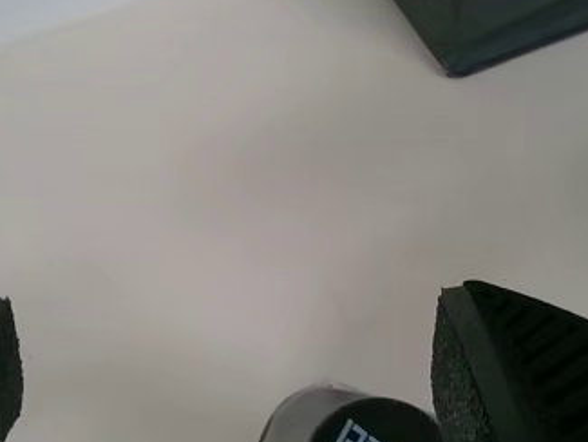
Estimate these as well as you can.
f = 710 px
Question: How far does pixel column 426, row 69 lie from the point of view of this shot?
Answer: 17.1 in.

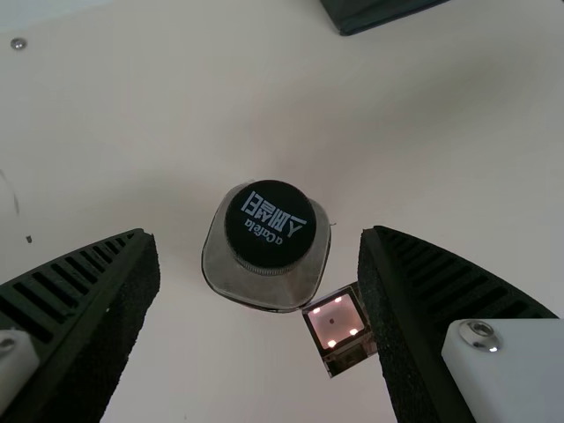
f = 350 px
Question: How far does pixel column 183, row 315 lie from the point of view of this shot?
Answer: 11.3 in.

